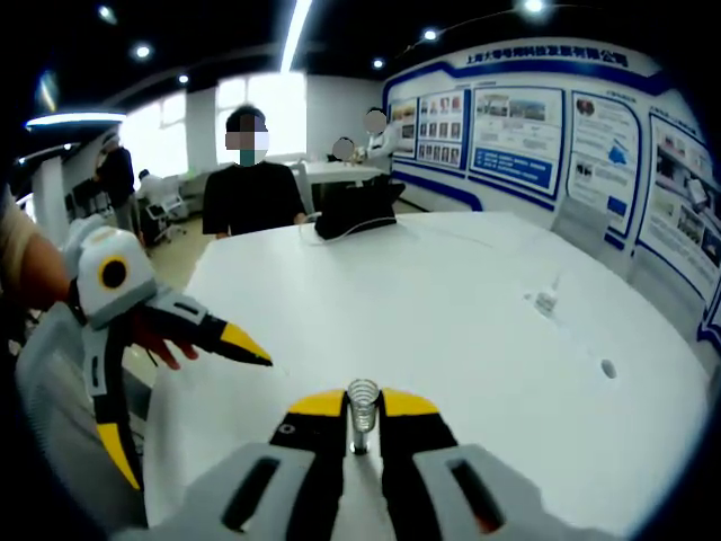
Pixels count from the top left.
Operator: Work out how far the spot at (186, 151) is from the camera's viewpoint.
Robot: 297.1 cm
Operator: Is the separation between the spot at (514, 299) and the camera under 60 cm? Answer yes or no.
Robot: Yes
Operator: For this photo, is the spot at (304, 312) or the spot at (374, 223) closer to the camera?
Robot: The spot at (304, 312)
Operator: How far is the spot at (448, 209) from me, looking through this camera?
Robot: 300.6 cm
